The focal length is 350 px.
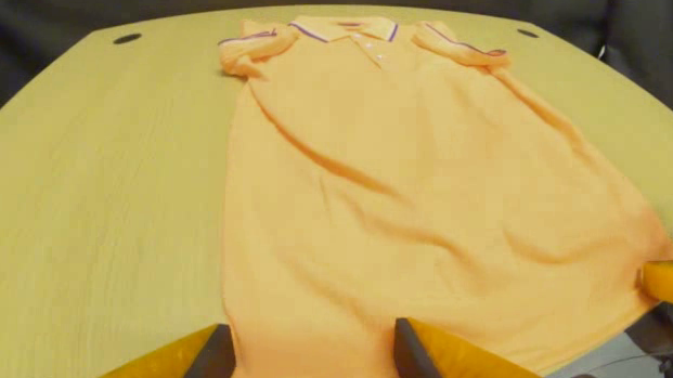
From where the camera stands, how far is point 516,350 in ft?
0.489

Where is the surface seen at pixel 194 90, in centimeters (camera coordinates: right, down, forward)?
(-15.6, -12.3, 34.6)

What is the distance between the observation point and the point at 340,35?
1.580 ft

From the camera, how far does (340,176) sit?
0.804 feet

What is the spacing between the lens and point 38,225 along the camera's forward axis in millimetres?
187

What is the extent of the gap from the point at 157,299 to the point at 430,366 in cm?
14.3

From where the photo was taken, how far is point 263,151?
26.5 cm

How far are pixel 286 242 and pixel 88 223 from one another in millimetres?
144

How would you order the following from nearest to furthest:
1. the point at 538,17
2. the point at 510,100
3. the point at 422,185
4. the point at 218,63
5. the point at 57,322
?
the point at 57,322 → the point at 422,185 → the point at 510,100 → the point at 218,63 → the point at 538,17

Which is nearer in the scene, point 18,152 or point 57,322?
point 57,322

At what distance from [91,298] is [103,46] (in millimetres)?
582

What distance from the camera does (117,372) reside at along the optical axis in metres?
0.084

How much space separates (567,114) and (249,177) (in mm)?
380

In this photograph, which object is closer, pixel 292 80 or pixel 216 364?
pixel 216 364

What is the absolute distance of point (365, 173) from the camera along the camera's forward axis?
24.0 cm

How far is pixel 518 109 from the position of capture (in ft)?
1.112

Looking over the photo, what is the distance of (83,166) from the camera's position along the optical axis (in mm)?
241

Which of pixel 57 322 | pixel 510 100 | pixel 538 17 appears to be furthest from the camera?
pixel 538 17

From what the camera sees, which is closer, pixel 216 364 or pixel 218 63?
pixel 216 364

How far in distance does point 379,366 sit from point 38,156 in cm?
35.3

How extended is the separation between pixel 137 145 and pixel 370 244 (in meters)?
0.219

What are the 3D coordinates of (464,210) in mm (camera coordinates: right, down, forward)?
(86, 17, 222)

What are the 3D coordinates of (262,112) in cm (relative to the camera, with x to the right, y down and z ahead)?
(-6.8, -8.1, 30.9)
